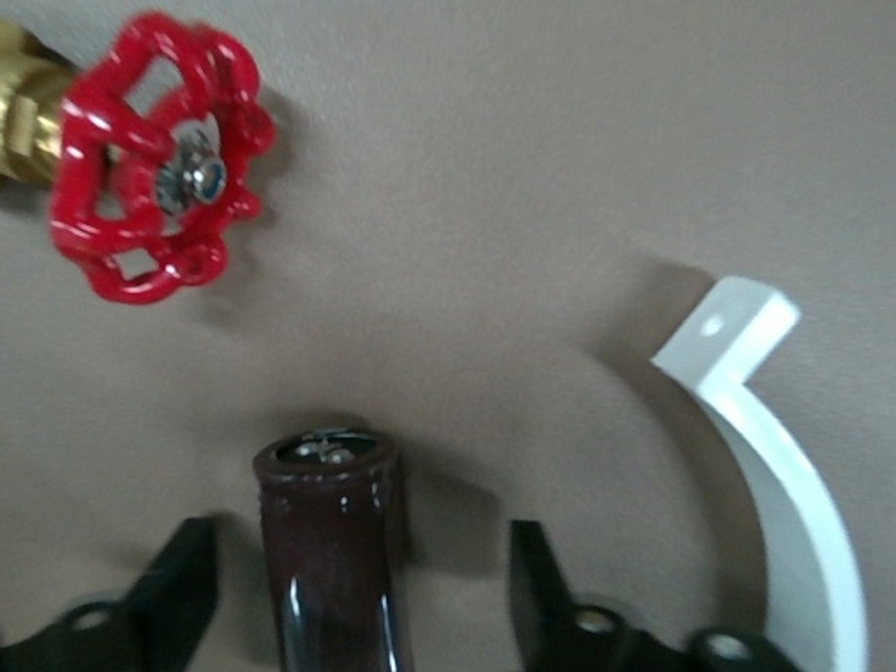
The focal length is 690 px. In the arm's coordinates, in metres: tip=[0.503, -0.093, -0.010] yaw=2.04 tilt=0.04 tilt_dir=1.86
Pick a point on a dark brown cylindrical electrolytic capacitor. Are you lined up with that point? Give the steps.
Dark brown cylindrical electrolytic capacitor: pixel (337, 561)
Going straight down, the gripper lands at: (361, 572)
Offset right in the picture ≈ -0.003 m
Offset up in the picture ≈ 0.018 m
Picture right, in the arm's axes = (cos(yaw), sin(yaw)) = (cos(2.04), sin(2.04)) = (-0.452, 0.892)
Picture up, in the arm's axes = (-sin(yaw), cos(yaw)) = (-0.892, -0.452)
Move = offset right × picture right + offset up × picture up = -0.003 × (-0.452, 0.892) + 0.018 × (-0.892, -0.452) = (-0.015, -0.011) m
New position = tip + move = (0.503, -0.093) + (-0.015, -0.011) = (0.488, -0.104) m
Distance to move = √((-0.015)² + (-0.011)²) = 0.019 m
Lined up (within 0.02 m)? 0.019 < 0.02, so yes
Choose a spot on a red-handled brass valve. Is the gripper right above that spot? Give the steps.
Red-handled brass valve: pixel (119, 149)
Going straight down, the gripper lands at: (361, 572)
Offset right in the picture ≈ -0.033 m
Offset up in the picture ≈ 0.094 m
Picture right, in the arm's axes = (cos(yaw), sin(yaw)) = (cos(2.04), sin(2.04)) = (-0.452, 0.892)
Picture up, in the arm's axes = (-sin(yaw), cos(yaw)) = (-0.892, -0.452)
Move = offset right × picture right + offset up × picture up = -0.033 × (-0.452, 0.892) + 0.094 × (-0.892, -0.452) = (-0.069, -0.072) m
New position = tip + move = (0.503, -0.093) + (-0.069, -0.072) = (0.434, -0.165) m
Distance to move = √((-0.069)² + (-0.072)²) = 0.100 m
Lined up (within 0.02 m)? 0.100 ≥ 0.02, so no
